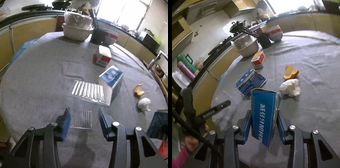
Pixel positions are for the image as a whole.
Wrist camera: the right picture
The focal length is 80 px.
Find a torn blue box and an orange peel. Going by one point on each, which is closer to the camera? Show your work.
Torn blue box: at (250, 81), depth ≈ 25.7 cm
Orange peel: at (291, 72), depth ≈ 21.6 cm
Compare the depths: 21.6 < 25.7
Closer: orange peel
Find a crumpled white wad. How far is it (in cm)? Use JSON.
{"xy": [290, 87], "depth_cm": 18.2}
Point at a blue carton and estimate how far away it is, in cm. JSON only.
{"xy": [264, 103], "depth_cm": 9.6}
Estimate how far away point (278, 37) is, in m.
0.44
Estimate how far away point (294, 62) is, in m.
0.27
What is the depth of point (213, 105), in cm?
36.8
